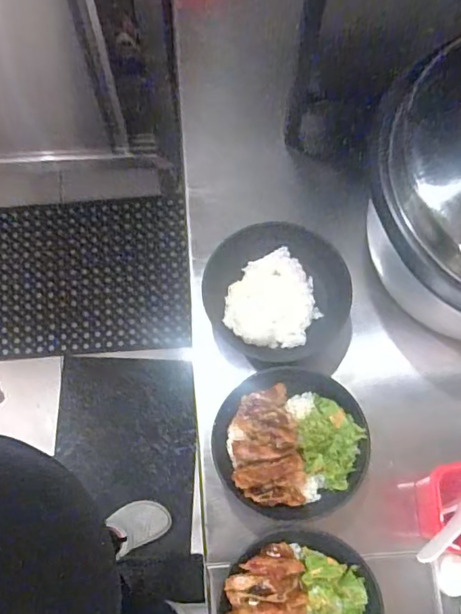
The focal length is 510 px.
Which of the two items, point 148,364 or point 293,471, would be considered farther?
point 148,364

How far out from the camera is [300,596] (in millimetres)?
529

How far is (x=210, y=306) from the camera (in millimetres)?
702

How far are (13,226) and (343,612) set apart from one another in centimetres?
153.7

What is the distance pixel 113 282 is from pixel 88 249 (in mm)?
136

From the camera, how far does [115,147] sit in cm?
155.4

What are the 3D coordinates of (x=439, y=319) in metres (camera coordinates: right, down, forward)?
(0.290, 0.030, 0.739)

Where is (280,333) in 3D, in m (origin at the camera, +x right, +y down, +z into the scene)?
(0.064, 0.044, 0.676)

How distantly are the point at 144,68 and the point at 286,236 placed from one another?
2.813ft

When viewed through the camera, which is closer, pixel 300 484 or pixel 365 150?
pixel 300 484

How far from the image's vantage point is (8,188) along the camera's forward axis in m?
1.64

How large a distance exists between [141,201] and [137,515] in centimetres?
97.0

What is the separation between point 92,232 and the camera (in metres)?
1.69

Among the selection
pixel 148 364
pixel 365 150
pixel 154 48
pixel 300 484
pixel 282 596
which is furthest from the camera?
pixel 148 364

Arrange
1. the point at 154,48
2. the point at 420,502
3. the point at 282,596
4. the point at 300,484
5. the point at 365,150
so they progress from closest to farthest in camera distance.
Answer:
the point at 282,596 < the point at 300,484 < the point at 420,502 < the point at 365,150 < the point at 154,48

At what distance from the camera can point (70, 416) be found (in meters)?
1.46

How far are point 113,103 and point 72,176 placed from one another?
273 millimetres

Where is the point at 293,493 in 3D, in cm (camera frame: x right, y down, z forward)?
(7.6, 22.6, 57.7)

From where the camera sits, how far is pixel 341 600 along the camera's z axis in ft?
1.72

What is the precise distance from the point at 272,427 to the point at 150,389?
946mm

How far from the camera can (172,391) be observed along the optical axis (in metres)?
1.48

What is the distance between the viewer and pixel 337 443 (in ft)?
1.95

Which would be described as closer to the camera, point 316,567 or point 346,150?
point 316,567
